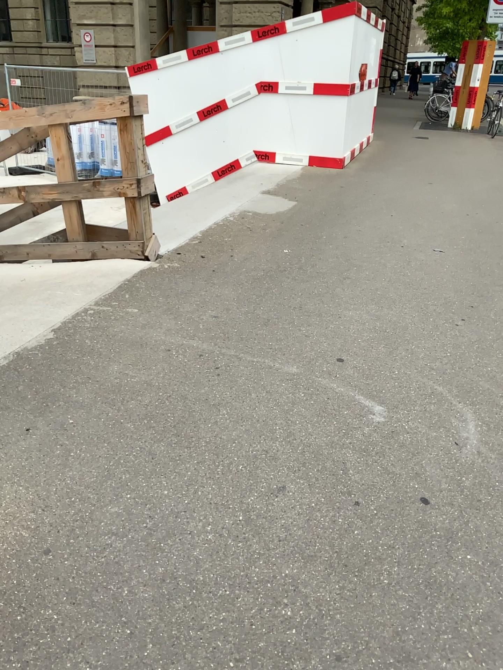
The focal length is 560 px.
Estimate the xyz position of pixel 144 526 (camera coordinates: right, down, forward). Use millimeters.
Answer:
(-349, 622, 1786)

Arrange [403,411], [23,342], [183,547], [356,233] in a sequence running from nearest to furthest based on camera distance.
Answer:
[183,547], [403,411], [23,342], [356,233]

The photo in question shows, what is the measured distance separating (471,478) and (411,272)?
89.3 inches

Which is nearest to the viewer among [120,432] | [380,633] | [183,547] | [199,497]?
[380,633]

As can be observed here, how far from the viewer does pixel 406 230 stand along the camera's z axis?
497 centimetres

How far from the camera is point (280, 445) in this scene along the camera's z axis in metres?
2.20

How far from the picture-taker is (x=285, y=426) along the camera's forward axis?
2.31 m

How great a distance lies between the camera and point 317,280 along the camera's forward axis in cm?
385

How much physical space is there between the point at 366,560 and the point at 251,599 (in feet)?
1.26

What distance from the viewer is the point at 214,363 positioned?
2752 mm

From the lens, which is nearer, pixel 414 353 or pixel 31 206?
pixel 414 353

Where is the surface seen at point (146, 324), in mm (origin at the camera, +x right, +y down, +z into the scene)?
(-594, -48, 3113)

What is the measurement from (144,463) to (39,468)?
0.37 meters

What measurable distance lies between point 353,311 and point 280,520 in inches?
71.4

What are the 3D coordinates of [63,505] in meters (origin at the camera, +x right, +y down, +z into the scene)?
(-0.63, 0.58, 1.85)

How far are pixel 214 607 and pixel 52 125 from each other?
11.4ft

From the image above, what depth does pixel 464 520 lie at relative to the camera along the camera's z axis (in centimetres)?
187

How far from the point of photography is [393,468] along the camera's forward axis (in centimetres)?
210

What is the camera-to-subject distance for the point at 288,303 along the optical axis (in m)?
3.46

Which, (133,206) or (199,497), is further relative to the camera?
(133,206)

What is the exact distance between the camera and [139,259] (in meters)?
4.11

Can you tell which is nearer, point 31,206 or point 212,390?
point 212,390

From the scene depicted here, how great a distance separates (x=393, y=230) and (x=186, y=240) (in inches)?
73.2
